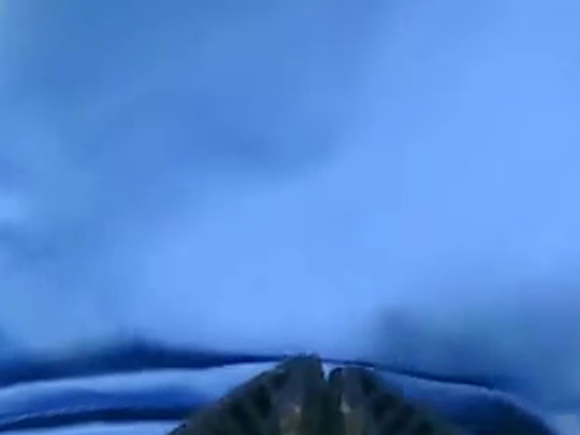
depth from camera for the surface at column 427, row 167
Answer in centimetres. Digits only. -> 17.3
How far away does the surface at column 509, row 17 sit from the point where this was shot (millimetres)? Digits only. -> 157
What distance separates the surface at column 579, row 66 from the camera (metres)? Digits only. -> 0.159
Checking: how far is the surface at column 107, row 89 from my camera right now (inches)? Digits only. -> 6.9
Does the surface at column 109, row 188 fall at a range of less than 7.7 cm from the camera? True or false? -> False.
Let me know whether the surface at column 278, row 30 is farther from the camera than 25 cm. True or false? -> False.
